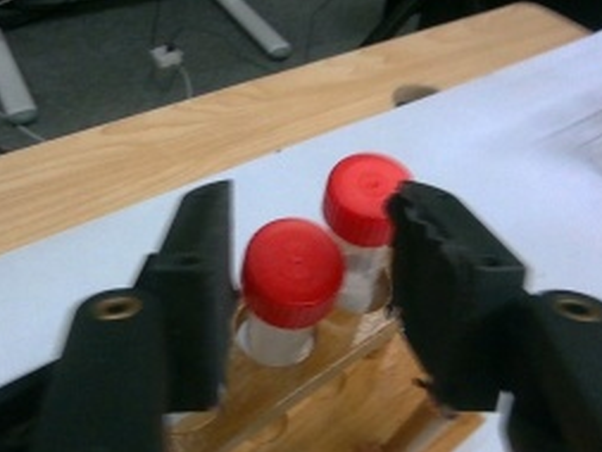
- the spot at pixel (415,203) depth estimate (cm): 9
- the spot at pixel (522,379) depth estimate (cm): 7
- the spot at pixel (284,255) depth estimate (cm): 10
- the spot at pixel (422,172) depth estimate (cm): 33
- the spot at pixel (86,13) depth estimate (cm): 157
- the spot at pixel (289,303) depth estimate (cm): 10
